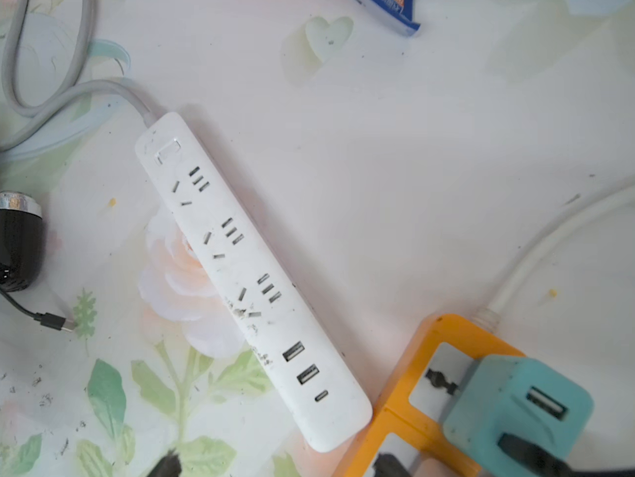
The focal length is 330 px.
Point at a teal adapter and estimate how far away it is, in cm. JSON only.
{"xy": [517, 398], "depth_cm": 11.4}
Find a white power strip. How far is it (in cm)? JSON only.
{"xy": [306, 370], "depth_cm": 18.5}
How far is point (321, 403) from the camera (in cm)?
18.1
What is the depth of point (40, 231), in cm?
26.8
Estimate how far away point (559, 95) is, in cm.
19.3
